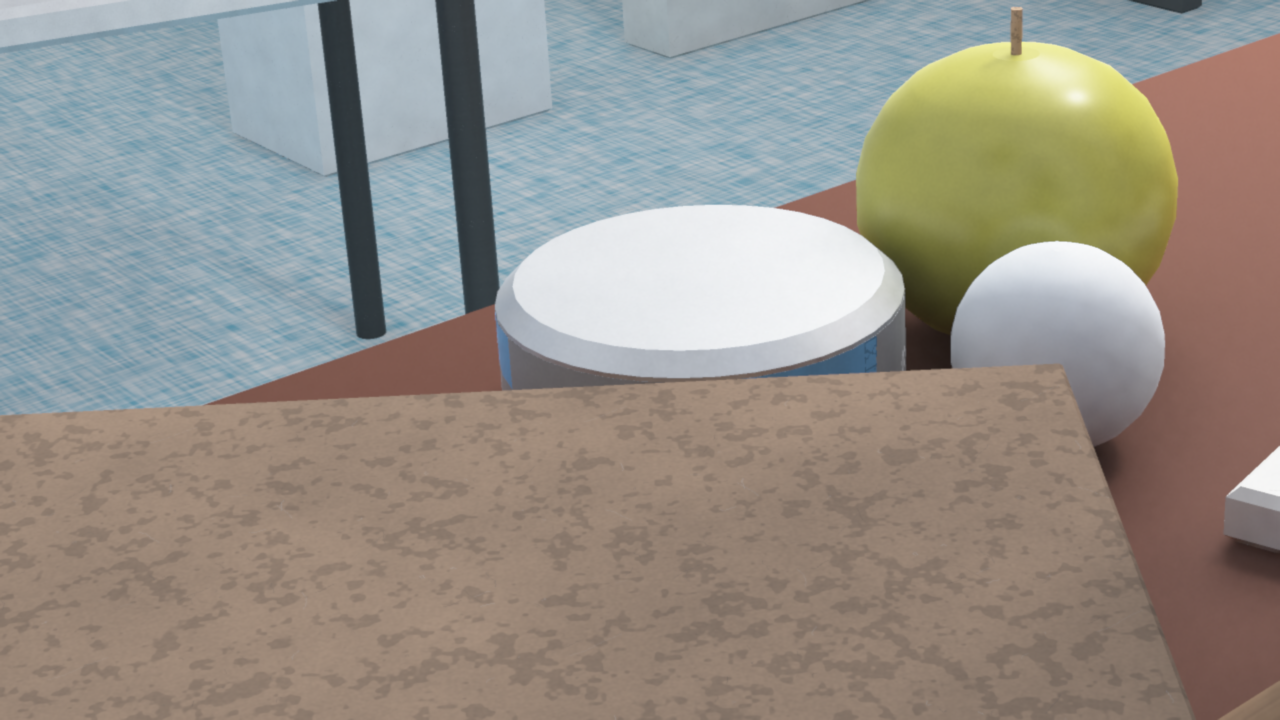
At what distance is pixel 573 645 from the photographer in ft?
1.085

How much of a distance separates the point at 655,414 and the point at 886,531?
0.184ft

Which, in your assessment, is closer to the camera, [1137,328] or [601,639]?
[601,639]

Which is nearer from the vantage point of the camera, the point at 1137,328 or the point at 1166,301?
the point at 1137,328

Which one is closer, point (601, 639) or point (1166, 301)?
point (601, 639)

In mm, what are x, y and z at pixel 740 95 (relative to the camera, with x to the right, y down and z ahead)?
(117, -308, 2735)

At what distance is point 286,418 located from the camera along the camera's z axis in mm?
403

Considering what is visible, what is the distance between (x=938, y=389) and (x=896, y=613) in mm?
73

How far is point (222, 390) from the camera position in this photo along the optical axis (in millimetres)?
2077

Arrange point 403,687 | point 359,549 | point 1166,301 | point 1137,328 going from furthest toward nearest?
point 1166,301 > point 1137,328 > point 359,549 > point 403,687

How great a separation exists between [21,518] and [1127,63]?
2508mm

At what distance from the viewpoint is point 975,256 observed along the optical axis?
494mm

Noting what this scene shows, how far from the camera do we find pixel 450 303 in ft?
7.302

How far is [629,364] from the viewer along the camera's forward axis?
45.3 centimetres

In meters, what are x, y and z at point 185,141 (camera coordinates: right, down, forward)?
(-0.523, -0.251, 2.698)

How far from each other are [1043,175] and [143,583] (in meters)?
0.220

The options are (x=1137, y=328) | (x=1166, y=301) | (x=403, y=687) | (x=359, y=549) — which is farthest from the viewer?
(x=1166, y=301)

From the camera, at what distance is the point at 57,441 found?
399 millimetres

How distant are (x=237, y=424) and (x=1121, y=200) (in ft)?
0.649

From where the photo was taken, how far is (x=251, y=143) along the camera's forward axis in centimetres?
267.8

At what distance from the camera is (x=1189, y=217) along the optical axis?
591 millimetres

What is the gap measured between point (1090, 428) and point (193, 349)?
177.2cm

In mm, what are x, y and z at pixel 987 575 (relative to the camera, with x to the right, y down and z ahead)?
(51, 31, 342)
